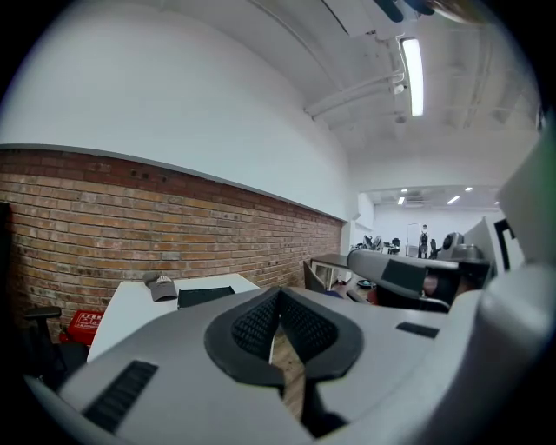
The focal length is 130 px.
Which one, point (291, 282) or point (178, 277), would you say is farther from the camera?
point (291, 282)

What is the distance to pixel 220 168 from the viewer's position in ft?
2.516

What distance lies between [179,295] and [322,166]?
82.45 inches

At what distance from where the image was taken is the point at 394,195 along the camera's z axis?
4.729m

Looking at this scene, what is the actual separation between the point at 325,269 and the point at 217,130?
7.956ft

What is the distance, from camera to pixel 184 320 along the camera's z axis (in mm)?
50

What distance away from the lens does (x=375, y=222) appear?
18.851 ft

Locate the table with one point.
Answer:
(122, 309)

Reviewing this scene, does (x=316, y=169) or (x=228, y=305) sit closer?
(x=228, y=305)

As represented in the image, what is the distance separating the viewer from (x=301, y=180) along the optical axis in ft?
4.593

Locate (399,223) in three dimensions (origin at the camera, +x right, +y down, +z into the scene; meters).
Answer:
(5.829, 0.065, 4.995)

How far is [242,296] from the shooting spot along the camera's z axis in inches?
3.52

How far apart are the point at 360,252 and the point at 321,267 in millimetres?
2180

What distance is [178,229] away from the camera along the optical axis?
707 millimetres

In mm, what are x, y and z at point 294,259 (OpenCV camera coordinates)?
(204, 450, 1551)

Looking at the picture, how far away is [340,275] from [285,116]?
3.096m

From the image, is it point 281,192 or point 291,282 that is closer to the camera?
point 281,192

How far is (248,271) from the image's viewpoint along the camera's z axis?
1088mm
